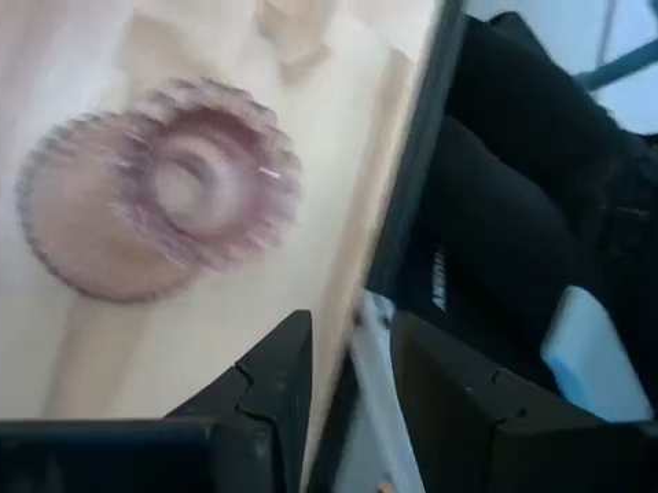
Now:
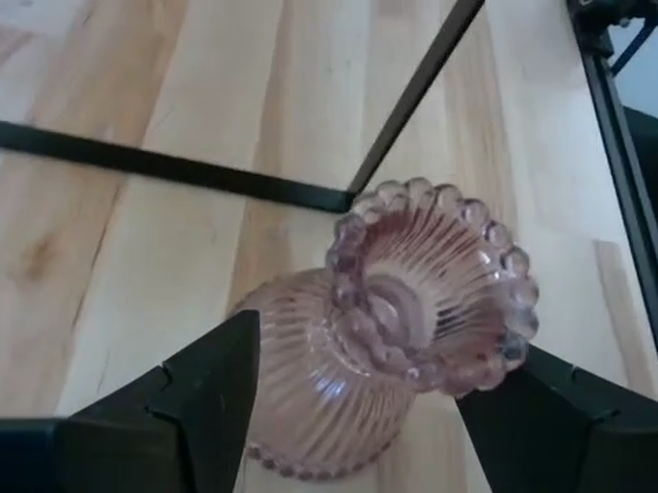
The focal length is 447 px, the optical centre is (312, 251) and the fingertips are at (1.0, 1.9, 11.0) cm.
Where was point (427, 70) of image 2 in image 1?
out of view
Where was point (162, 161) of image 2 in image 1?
out of view
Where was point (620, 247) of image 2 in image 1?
[412, 64]
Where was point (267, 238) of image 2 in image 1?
out of view
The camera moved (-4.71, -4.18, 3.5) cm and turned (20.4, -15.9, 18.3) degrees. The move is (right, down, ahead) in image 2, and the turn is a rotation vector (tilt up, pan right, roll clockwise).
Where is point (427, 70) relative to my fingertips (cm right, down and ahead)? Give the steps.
Same point in image 1: out of view, so can't triangulate
Depth ≈ 12.7 cm
Right of the camera = (x - centre x) · depth / focal length = (427 - 312) · 12.7 / 447 = 3.3 cm
Down from the camera = (y - centre y) · depth / focal length = (70 - 251) · 12.7 / 447 = -5.1 cm
Offset = (right, down, depth) - fingertips = (3.3, -5.1, 12.7) - (1.0, 1.9, 11.0) = (2.3, -7.0, 1.7) cm
Between the fingers? no
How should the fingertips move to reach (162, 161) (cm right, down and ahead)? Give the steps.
Same point in image 1: out of view, so can't triangulate
Depth ≈ 17.6 cm
Right of the camera = (x - centre x) · depth / focal length = (162 - 312) · 17.6 / 447 = -5.9 cm
Down from the camera = (y - centre y) · depth / focal length = (161 - 251) · 17.6 / 447 = -3.5 cm
Offset = (right, down, depth) - fingertips = (-5.9, -3.5, 17.6) - (1.0, 1.9, 11.0) = (-6.9, -5.4, 6.6) cm
Between the fingers? no
